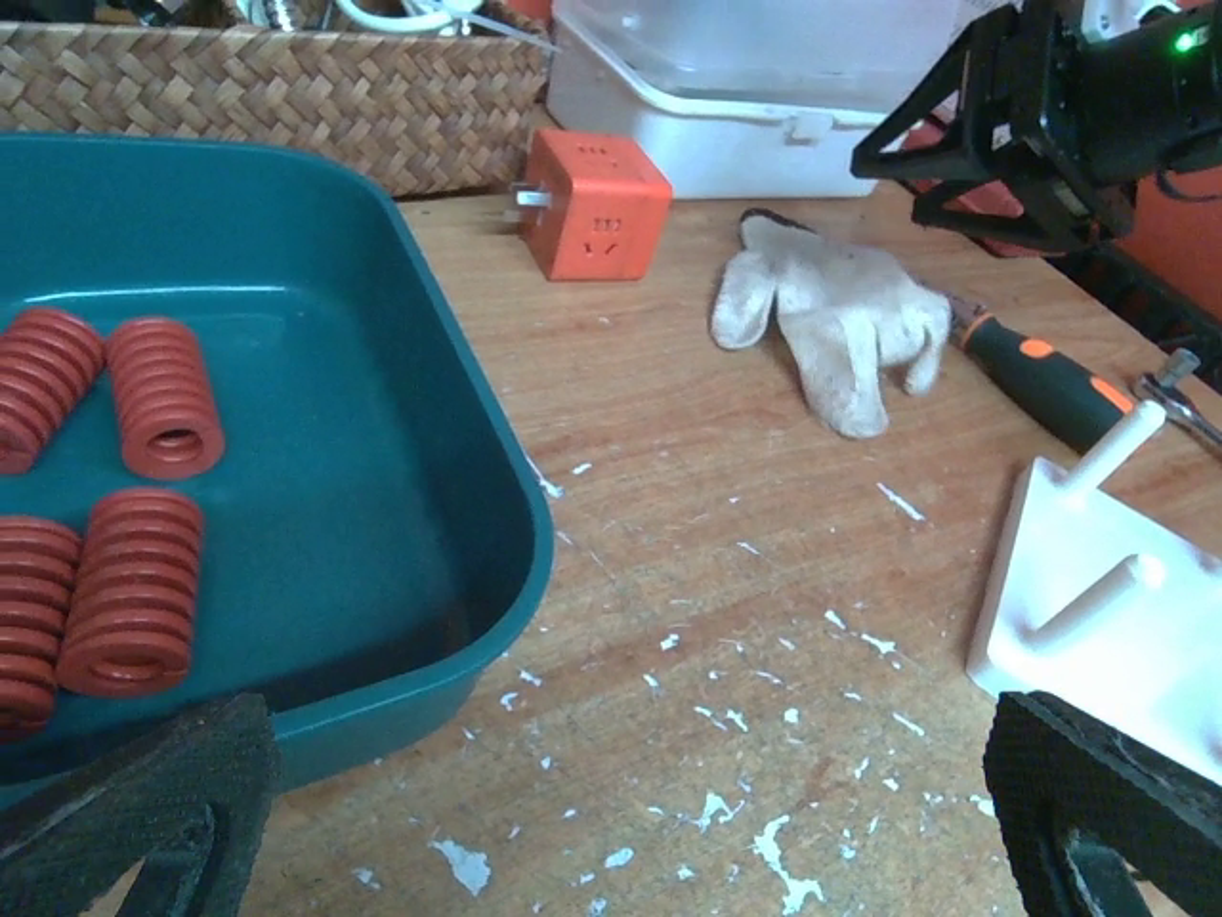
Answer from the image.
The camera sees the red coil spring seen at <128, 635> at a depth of 0.185 m.
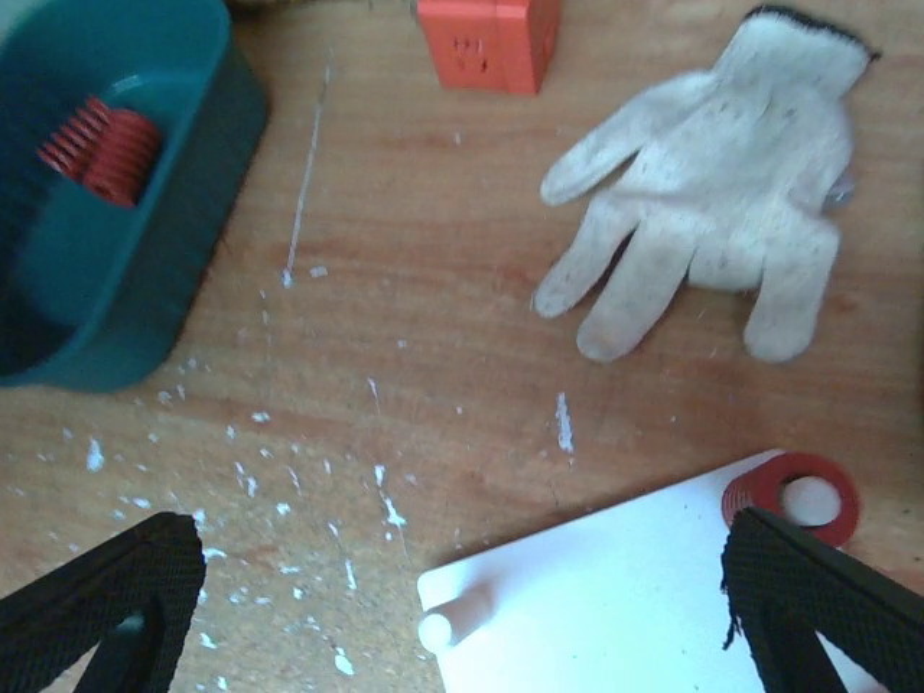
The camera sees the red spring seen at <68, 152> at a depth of 0.355 m.
